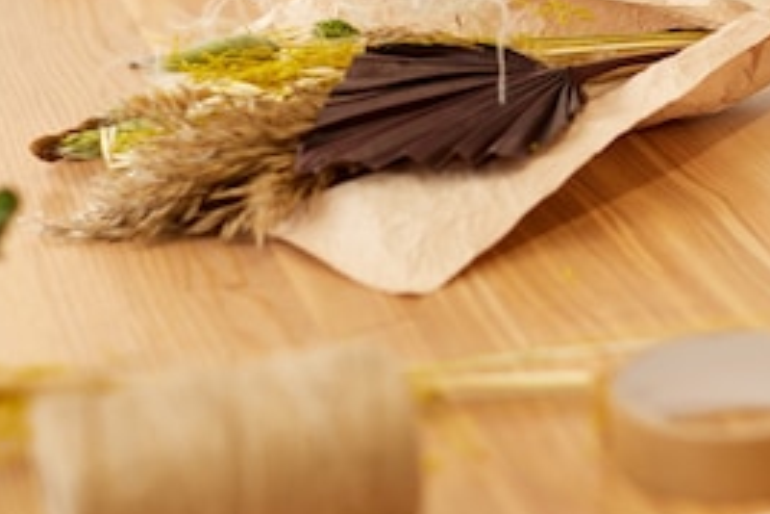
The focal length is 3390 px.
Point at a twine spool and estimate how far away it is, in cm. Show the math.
Position in the image: (226, 469)
Edges: (44, 503), (416, 431)
Apparent size = sqrt((416 - 44)^2 + (503 - 431)^2) = 379 px
Physical size ≈ 15.2 cm
Depth = focal length * physical size / apparent size = 3390 * 15.2 / 379 = 136.0 cm
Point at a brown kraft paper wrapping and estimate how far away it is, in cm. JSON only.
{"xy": [500, 194], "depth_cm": 169.3}
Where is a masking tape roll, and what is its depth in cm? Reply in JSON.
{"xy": [736, 414], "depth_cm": 146.7}
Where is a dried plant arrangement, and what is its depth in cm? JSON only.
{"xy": [431, 85], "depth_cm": 174.9}
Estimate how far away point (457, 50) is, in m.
1.787
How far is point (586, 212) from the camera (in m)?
1.729
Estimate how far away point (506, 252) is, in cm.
167.5
